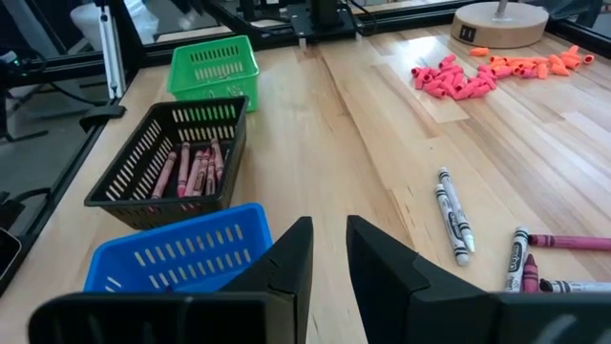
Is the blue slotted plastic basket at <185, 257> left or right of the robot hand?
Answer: left
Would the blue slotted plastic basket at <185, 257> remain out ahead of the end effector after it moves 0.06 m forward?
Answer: yep
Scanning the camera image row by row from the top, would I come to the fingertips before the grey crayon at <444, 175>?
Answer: nope
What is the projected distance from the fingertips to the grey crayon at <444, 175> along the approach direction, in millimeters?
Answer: approximately 179 mm
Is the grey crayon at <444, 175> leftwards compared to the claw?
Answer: nope
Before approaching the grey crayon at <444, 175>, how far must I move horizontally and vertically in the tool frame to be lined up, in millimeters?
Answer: 123 mm to the right, 49 mm down
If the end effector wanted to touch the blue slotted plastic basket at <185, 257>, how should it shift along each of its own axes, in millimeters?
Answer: 95 mm to the left, 78 mm down, 91 mm forward
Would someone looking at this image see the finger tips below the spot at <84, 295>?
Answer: nope
